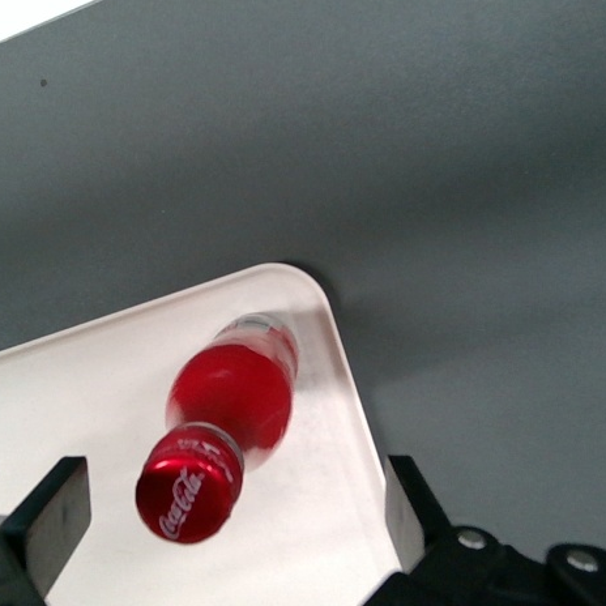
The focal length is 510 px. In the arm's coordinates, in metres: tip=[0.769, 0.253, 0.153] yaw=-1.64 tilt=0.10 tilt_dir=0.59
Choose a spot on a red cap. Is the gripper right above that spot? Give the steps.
Red cap: at (188, 485)
Going straight down, the gripper lands at: (231, 466)
Offset right in the picture ≈ -0.010 m
Offset up in the picture ≈ 0.000 m
Picture right, in the arm's axes = (cos(yaw), sin(yaw)) = (cos(-1.64), sin(-1.64)) = (-0.069, -0.998)
Picture up, in the arm's axes = (-sin(yaw), cos(yaw)) = (0.998, -0.069)
Move = offset right · picture right + offset up · picture up = -0.010 · (-0.069, -0.998) + 0.000 · (0.998, -0.069) = (0.001, 0.010) m
New position = tip + move = (0.769, 0.253) + (0.001, 0.010) = (0.770, 0.263) m
Length of the move = √(0.001² + 0.010²) = 0.010 m
Lined up (within 0.02 m)? 0.010 < 0.02, so yes
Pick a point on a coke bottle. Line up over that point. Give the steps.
Coke bottle: at (229, 400)
Going straight down, the gripper lands at: (231, 466)
Offset right in the picture ≈ -0.005 m
Offset up in the picture ≈ 0.013 m
Picture right, in the arm's axes = (cos(yaw), sin(yaw)) = (cos(-1.64), sin(-1.64)) = (-0.069, -0.998)
Picture up, in the arm's axes = (-sin(yaw), cos(yaw)) = (0.998, -0.069)
Move = offset right · picture right + offset up · picture up = -0.005 · (-0.069, -0.998) + 0.013 · (0.998, -0.069) = (0.013, 0.004) m
New position = tip + move = (0.769, 0.253) + (0.013, 0.004) = (0.782, 0.257) m
Length of the move = √(0.013² + 0.004²) = 0.014 m
Already lined up (within 0.02 m)? 0.014 < 0.02, so yes
